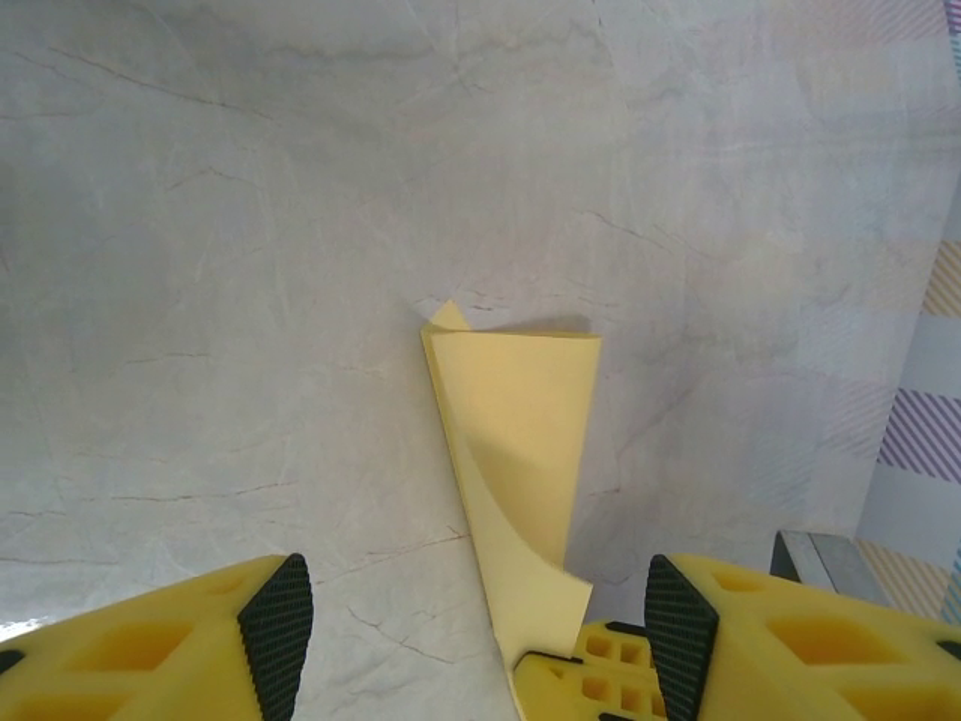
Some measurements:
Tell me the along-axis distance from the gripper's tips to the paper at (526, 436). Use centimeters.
10.7 centimetres.
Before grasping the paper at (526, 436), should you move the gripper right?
Yes.
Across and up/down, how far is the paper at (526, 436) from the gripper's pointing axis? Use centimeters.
1.9 centimetres to the right / 4.2 centimetres down.
